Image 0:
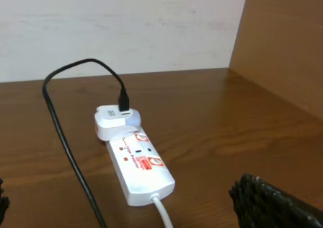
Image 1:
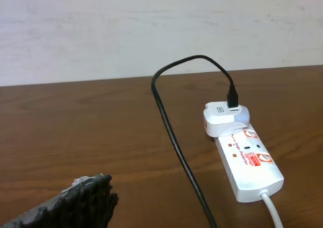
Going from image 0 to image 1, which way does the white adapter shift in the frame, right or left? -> right
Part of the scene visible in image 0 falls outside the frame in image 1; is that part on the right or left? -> right
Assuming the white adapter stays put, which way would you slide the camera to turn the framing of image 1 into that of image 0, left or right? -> right
